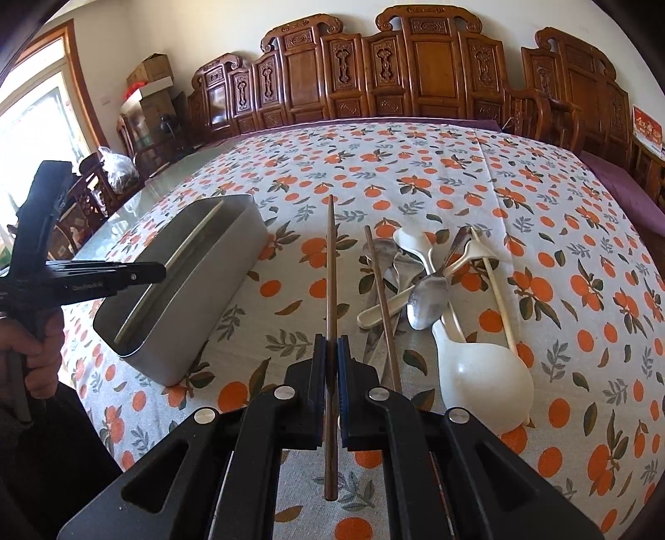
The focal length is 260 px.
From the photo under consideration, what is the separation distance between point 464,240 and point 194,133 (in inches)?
84.85

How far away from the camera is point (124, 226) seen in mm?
489

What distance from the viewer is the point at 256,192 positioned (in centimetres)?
38.7

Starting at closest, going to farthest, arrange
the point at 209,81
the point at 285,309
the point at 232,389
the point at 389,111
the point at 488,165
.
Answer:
the point at 232,389, the point at 285,309, the point at 488,165, the point at 389,111, the point at 209,81

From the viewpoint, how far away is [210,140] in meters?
1.57

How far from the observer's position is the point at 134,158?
1.23 meters

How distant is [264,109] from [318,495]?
170.7cm

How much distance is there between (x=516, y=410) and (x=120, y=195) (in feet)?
6.73

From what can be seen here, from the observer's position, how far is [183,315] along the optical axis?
175 millimetres

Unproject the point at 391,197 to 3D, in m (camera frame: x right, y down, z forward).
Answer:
(0.075, -0.102, 0.299)

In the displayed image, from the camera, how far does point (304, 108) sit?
1193 mm

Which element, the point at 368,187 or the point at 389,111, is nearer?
the point at 368,187

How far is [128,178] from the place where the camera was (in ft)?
4.33

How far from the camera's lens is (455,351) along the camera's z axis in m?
0.13

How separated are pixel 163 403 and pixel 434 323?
224mm

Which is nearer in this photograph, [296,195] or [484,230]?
[484,230]

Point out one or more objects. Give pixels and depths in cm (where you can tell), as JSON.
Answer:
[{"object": "table stand carved wooden chairs", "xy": [415, 71], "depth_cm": 85.7}, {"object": "tray", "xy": [199, 332], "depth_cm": 19.3}, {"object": "dark brown chopstick", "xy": [330, 265]}]

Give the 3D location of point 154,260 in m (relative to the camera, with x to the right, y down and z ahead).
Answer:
(-0.209, -0.024, 0.250)
